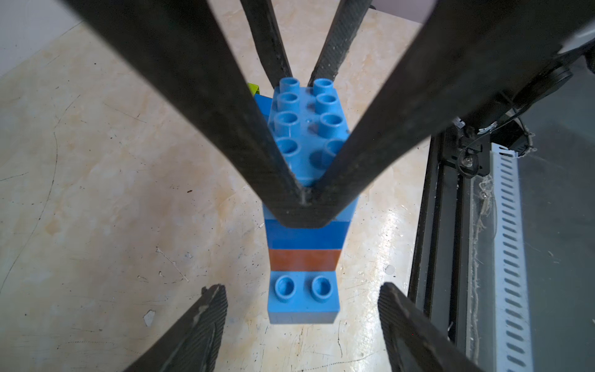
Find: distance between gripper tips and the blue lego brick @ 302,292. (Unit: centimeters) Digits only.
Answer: 0.7
